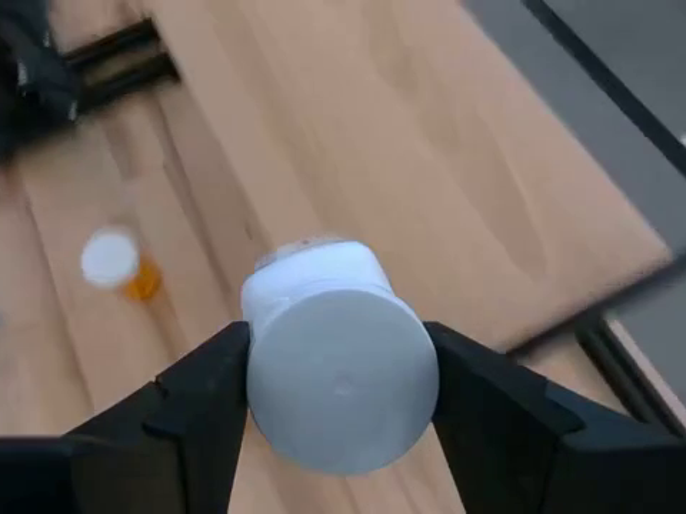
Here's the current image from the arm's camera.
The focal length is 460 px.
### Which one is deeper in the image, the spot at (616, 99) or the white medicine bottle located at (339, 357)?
The spot at (616, 99)

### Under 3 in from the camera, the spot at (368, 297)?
No

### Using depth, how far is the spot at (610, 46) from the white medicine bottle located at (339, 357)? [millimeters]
About 1891 mm

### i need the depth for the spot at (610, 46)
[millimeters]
About 1610 mm

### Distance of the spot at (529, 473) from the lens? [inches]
About 2.7 in

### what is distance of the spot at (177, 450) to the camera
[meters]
About 0.057 m

